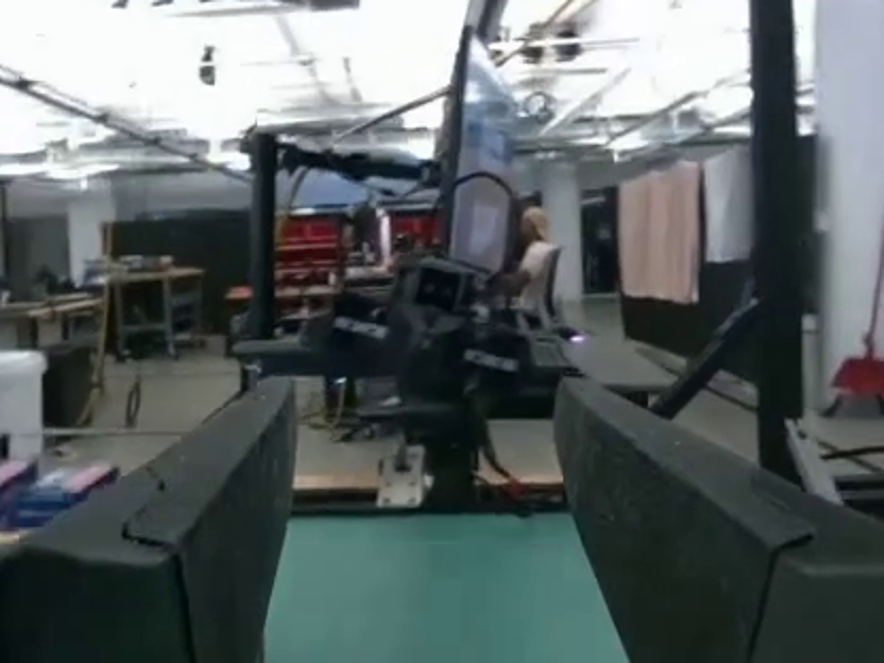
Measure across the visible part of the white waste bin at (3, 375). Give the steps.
True size ~ 50.3 cm
Opposite edges: (4, 351), (4, 436)
Apparent size = 436 - 351 = 85 px
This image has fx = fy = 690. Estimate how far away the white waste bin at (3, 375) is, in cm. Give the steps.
Distance from the camera = focal length * true size / apparent size = 690 * 50.3 / 85 = 408.3 cm
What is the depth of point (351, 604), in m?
0.596
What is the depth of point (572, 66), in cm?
529.7
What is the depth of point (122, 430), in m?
4.476
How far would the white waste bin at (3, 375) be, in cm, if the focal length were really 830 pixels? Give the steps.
Distance from the camera = focal length * true size / apparent size = 830 * 50.3 / 85 = 491.2 cm
